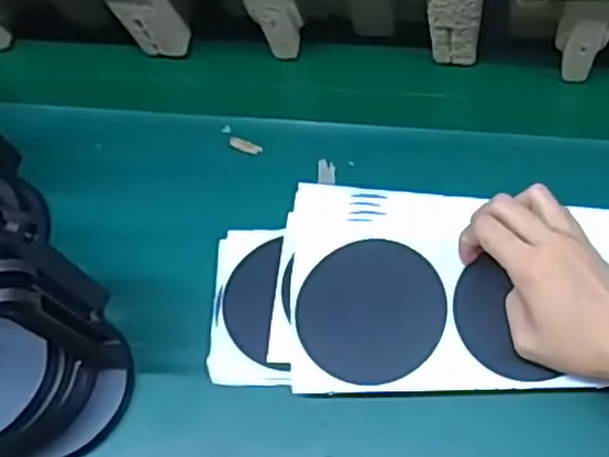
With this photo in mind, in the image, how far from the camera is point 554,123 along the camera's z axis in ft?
1.84

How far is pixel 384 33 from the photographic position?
1.926 feet

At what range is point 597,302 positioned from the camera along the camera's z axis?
15.03 inches

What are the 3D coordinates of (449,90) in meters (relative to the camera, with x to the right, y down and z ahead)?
(0.119, -0.112, 0.584)

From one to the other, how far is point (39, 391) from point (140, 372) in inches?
2.43

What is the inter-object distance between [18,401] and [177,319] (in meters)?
0.10

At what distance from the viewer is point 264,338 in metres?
0.47

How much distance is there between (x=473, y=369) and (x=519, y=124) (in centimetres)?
23.8

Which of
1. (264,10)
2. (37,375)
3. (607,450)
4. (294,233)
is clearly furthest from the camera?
(264,10)

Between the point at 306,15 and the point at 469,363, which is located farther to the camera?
the point at 306,15

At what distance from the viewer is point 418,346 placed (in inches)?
17.27

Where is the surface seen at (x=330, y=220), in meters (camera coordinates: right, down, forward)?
(0.019, -0.005, 0.492)

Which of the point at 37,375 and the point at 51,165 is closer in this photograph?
the point at 37,375

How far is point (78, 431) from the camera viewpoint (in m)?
0.47

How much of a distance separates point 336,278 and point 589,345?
0.547 feet

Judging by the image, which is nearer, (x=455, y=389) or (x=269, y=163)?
(x=455, y=389)

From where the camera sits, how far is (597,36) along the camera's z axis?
19.22 inches

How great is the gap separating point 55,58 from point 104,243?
0.19 meters

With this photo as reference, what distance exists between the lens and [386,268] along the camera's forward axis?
460 mm

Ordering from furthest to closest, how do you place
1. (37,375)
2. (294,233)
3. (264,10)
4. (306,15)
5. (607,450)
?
(306,15) → (264,10) → (294,233) → (37,375) → (607,450)

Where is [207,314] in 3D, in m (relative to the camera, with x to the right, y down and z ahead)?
(-0.061, 0.059, 0.495)

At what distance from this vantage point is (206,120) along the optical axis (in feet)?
1.86

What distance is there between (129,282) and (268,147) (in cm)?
13.6
